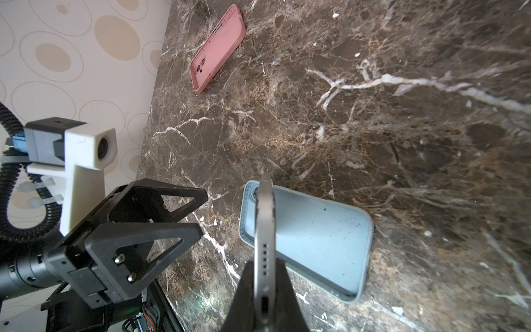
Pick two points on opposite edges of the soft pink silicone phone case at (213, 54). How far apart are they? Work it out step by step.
Actual size ≈ 15.4 cm
Endpoints: (192, 85), (241, 15)
Size in the image = √((241 − 192)² + (85 − 15)²) = 85 px
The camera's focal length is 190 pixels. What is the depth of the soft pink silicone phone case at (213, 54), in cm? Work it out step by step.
Distance = focal length × actual size ÷ size in the image = 190 × 15.4 ÷ 85 = 34.4 cm
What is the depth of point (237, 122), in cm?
28.7
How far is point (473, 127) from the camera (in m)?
0.12
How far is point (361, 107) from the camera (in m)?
0.17
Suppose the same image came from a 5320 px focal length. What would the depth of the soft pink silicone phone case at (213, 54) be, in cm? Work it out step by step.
Distance = focal length × actual size ÷ size in the image = 5320 × 15.4 ÷ 85 = 963.9 cm
